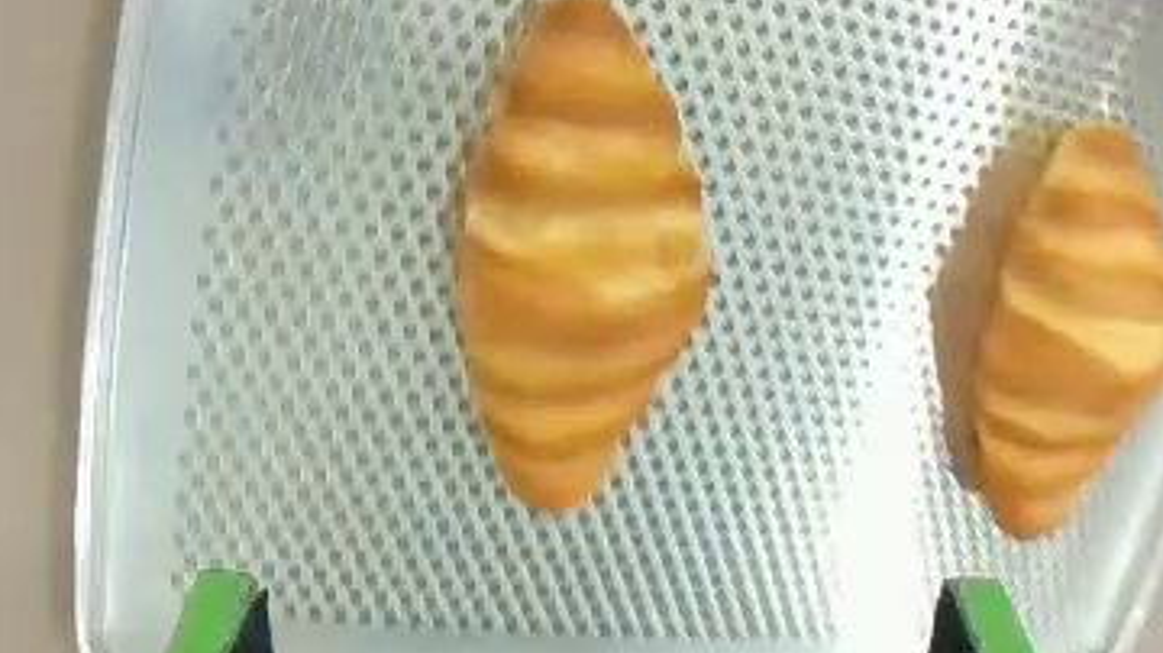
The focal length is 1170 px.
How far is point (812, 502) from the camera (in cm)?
39.3
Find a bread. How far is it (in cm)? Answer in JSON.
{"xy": [579, 234], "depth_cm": 29.5}
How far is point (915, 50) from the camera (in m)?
0.351
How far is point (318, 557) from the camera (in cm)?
35.3
